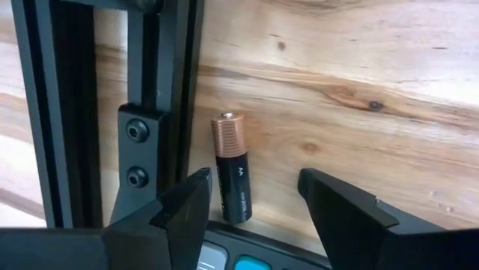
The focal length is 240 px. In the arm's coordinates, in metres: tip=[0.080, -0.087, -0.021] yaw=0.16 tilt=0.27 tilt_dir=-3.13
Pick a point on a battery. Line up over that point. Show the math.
Battery: at (231, 165)
Going straight down, the gripper lands at: (263, 179)
Error right in the image ≈ -0.012 m
Error up in the image ≈ 0.009 m
Image right, in the arm's axes = (cos(yaw), sin(yaw)) = (cos(0.16), sin(0.16)) = (0.987, 0.159)
Image up, in the arm's axes = (-sin(yaw), cos(yaw)) = (-0.159, 0.987)
Move = error right * image right + error up * image up = -0.012 * (0.987, 0.159) + 0.009 * (-0.159, 0.987) = (-0.013, 0.007) m
New position = tip + move = (0.080, -0.087) + (-0.013, 0.007) = (0.067, -0.080) m
Distance to move = sqrt((-0.013)^2 + 0.007^2) = 0.015 m
Lined up before the move (within 0.02 m)? 0.015 < 0.02, so yes
